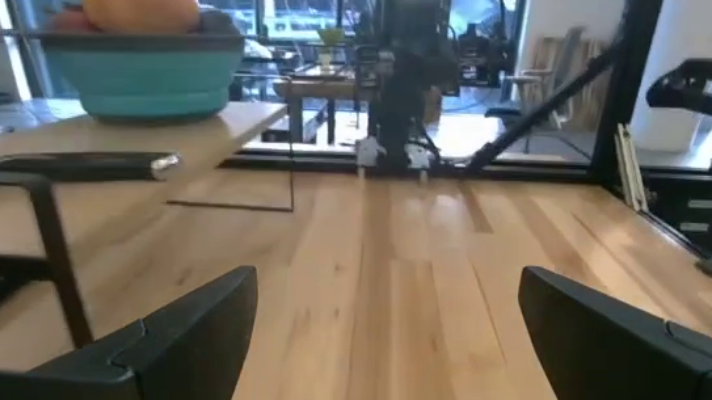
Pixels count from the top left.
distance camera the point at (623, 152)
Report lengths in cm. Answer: 67.5
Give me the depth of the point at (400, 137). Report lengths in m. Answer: 0.725
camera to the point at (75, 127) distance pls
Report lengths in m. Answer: 0.392
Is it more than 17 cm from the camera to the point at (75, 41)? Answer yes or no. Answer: Yes.
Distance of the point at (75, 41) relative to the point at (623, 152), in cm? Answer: 73.4
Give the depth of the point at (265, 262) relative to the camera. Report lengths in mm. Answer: 461
